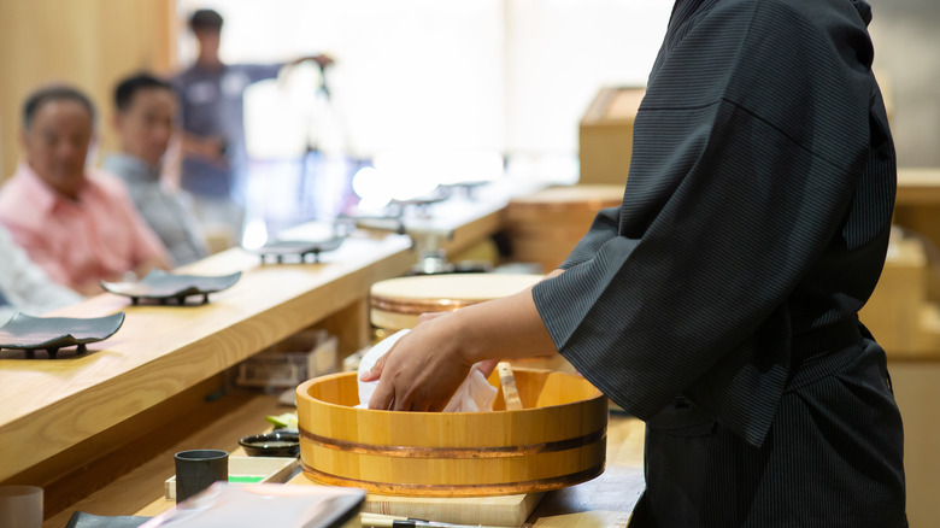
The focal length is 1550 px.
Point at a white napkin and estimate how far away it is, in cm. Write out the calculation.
Position in the image: (460, 399)
Edges: (359, 364), (494, 399)
Size in pixels = √((494 - 359)² + (399 - 364)²) = 139 px
Physical size ≈ 18.0 cm
Depth = focal length × physical size / size in pixels = 1550 × 18.0 / 139 = 200.7 cm
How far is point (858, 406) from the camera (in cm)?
189.7
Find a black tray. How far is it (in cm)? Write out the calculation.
Position in the image: (171, 286)
Edges: (103, 287), (238, 281)
Size in pixels = √((238 - 103)² + (287 - 281)²) = 135 px
Physical size ≈ 22.6 cm
Depth = focal length × physical size / size in pixels = 1550 × 22.6 / 135 = 259.5 cm
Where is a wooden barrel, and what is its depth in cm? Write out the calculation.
Position in the image: (454, 439)
Edges: (300, 444), (604, 436)
Size in pixels = √((604 - 300)² + (444 - 436)²) = 304 px
Physical size ≈ 37.1 cm
Depth = focal length × physical size / size in pixels = 1550 × 37.1 / 304 = 189.2 cm
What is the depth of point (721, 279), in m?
1.775
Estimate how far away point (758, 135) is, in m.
1.757
